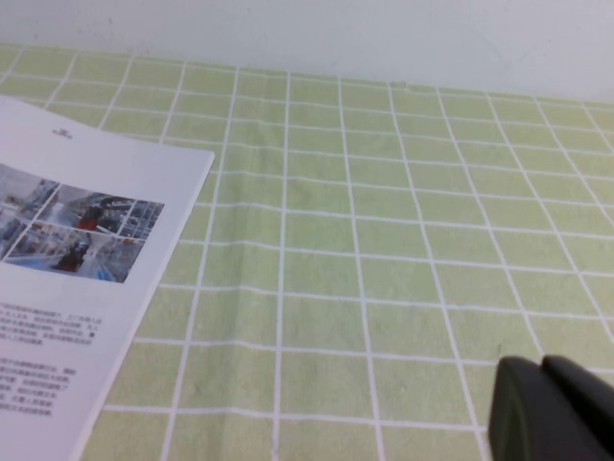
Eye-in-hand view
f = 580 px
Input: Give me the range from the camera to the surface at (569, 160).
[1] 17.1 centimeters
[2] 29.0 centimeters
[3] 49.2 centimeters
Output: 3
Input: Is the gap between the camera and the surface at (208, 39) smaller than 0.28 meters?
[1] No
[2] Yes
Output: 1
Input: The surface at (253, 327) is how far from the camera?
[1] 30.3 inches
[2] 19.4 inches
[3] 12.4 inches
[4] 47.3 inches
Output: 3
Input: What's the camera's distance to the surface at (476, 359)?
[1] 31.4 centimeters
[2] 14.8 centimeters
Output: 1
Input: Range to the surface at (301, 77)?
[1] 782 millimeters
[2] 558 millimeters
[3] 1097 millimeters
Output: 2
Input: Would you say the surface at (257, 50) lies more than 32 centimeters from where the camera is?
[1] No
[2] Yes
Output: 2
